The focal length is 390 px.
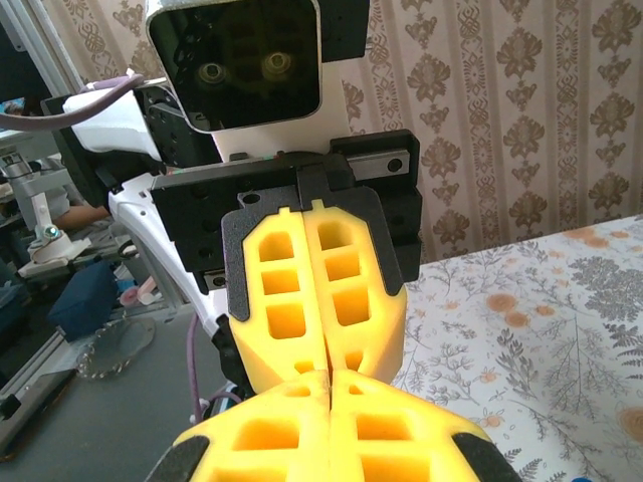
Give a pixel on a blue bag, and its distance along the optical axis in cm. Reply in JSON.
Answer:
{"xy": [95, 301], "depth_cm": 80.0}

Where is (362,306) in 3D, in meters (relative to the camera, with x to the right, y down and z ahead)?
(0.011, 0.019, 0.115)

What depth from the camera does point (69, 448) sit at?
1.728 ft

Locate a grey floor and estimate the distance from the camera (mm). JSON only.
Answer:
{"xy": [60, 402], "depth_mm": 621}

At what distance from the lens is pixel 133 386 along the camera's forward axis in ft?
1.990

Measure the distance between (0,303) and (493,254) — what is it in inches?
52.50

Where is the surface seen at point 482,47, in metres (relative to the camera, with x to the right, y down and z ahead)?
(0.245, -0.299, 0.602)

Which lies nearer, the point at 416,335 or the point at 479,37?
the point at 416,335

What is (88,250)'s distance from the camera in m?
1.224

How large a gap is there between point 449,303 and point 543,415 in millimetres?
209

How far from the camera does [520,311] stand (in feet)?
1.711

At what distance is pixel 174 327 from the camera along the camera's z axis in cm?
72.5

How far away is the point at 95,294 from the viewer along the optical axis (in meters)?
0.810

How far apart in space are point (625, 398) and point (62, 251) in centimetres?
136.7

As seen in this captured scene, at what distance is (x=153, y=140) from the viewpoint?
29.2 cm

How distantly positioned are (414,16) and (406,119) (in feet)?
0.498

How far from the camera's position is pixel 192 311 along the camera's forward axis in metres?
0.758

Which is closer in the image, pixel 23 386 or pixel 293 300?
pixel 293 300

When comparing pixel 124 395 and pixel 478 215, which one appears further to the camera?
pixel 478 215
